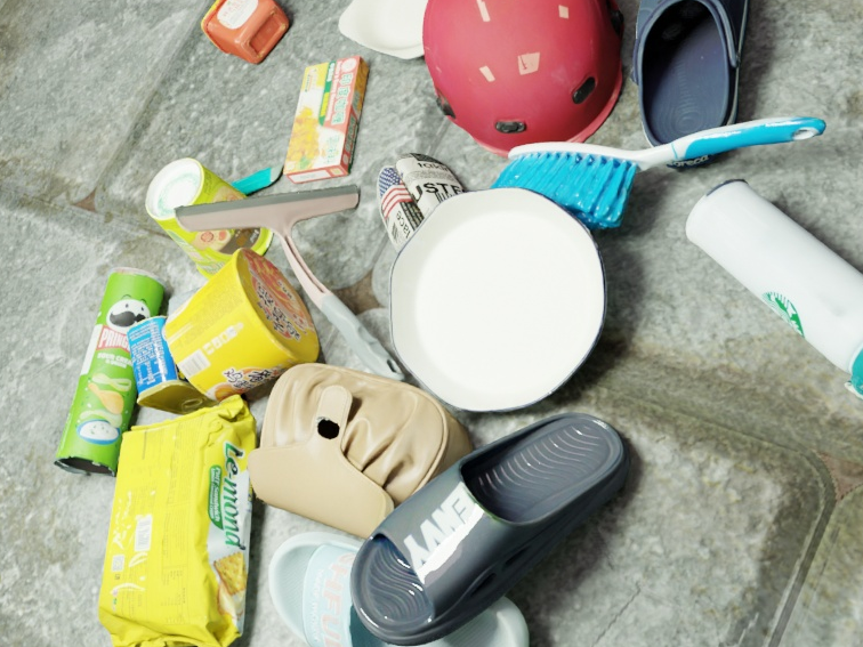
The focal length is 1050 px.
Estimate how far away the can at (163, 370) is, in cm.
111.6
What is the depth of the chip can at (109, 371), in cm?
119.8
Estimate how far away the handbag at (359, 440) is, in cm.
96.2
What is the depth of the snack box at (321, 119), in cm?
123.6
